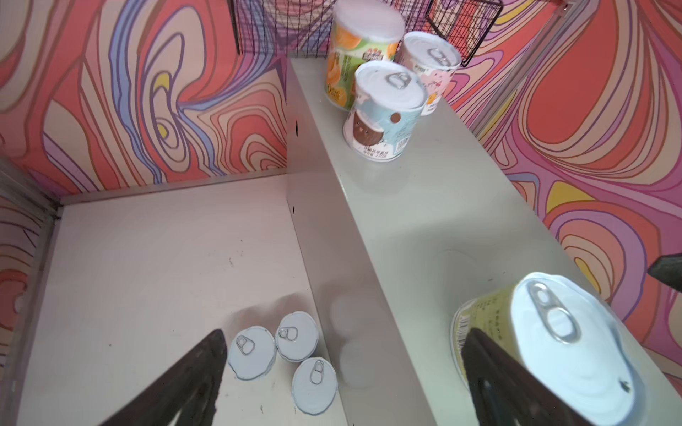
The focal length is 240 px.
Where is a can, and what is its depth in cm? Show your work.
Pixel: (391, 95)
Opposite edges: (353, 104), (418, 119)
Size in the image = √((418 − 353)² + (119 − 104)²) = 67 px
Actual size ≈ 6.4 cm
Depth = focal length × actual size ÷ size in the image = 240 × 6.4 ÷ 67 = 22.9 cm
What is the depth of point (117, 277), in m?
0.464
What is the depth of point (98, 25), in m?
0.355
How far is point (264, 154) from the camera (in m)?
0.646
